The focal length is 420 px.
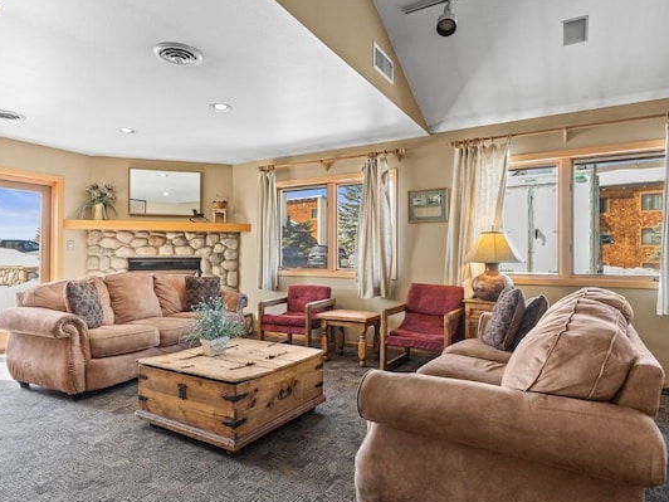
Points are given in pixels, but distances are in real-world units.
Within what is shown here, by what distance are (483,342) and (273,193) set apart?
3.46 m

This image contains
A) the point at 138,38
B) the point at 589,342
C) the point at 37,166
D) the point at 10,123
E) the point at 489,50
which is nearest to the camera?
the point at 589,342

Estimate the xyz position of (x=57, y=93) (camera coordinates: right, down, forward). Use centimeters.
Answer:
(-226, -128, 344)

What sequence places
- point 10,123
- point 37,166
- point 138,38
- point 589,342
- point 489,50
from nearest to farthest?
point 589,342, point 138,38, point 489,50, point 10,123, point 37,166

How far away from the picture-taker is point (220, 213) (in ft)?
19.5

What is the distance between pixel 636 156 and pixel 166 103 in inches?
165

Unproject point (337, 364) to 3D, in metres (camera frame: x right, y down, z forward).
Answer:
(0.03, 1.15, 4.34)

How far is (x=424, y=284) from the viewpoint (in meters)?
4.42

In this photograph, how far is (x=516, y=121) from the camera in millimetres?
4169

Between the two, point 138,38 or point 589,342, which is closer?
point 589,342

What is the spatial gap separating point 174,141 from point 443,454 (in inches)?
178

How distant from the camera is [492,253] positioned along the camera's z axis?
3764 mm

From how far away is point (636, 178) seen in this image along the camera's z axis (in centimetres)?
380

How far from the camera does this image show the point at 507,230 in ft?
14.4

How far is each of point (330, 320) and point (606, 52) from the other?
3.41 metres

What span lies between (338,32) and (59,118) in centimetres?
297

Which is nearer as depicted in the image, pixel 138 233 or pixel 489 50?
pixel 489 50

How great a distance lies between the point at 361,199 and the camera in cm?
493

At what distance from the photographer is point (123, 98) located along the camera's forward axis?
354 centimetres

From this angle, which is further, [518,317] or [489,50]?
[489,50]

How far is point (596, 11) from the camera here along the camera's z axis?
3.10m

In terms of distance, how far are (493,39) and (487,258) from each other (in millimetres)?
1837

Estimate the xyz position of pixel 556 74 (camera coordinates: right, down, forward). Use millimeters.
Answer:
(1927, -1528, 3643)
